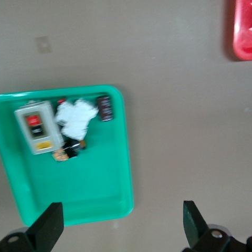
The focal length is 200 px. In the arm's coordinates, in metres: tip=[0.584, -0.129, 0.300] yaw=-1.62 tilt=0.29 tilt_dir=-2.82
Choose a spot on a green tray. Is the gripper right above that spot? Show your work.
Green tray: pixel (98, 178)
Going straight down, the gripper lands at: (117, 112)
Offset right in the picture ≈ -0.054 m
Offset up in the picture ≈ -0.171 m
Picture right, in the arm's axes = (cos(yaw), sin(yaw)) = (cos(-1.62), sin(-1.62)) = (-0.049, -0.999)
Picture up, in the arm's axes = (-sin(yaw), cos(yaw)) = (0.999, -0.049)
Move = offset right · picture right + offset up · picture up = -0.054 · (-0.049, -0.999) + (-0.171) · (0.999, -0.049) = (-0.168, 0.062) m
New position = tip + move = (0.584, -0.129) + (-0.168, 0.062) = (0.416, -0.067) m
Distance to move = √((-0.168)² + 0.062²) = 0.179 m
Lined up (within 0.02 m)? 0.179 ≥ 0.02, so no
